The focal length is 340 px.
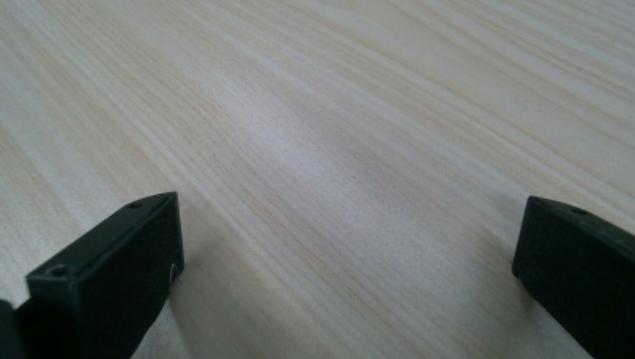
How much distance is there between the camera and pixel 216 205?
10.4 centimetres

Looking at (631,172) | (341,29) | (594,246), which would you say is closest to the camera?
(594,246)

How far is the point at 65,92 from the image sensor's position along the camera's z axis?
12.4 cm

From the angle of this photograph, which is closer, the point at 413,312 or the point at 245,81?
the point at 413,312

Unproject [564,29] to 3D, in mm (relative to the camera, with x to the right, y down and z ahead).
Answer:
(101, -61, 140)

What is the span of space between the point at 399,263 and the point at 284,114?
63 mm

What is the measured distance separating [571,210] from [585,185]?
0.043 meters

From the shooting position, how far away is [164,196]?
0.081 m

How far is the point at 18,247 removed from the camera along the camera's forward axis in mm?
98

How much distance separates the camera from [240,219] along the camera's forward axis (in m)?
0.102

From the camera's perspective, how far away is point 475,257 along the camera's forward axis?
9.8cm

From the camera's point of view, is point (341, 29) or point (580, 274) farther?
point (341, 29)

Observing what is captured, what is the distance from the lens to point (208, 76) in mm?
127

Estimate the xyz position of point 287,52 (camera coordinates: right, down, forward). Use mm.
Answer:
(-12, -49, 133)

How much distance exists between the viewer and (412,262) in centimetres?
9.7

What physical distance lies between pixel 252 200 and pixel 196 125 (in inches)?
1.42

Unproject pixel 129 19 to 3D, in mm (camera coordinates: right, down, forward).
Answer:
(-79, -67, 142)

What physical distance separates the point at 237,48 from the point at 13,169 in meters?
0.087

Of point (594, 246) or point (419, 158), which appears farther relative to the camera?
point (419, 158)

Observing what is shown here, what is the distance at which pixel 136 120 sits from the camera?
0.119 m

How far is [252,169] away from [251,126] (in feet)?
0.055

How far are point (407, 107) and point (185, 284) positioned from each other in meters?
0.092

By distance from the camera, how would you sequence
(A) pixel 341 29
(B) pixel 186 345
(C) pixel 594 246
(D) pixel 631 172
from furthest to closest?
(A) pixel 341 29 > (D) pixel 631 172 > (B) pixel 186 345 > (C) pixel 594 246
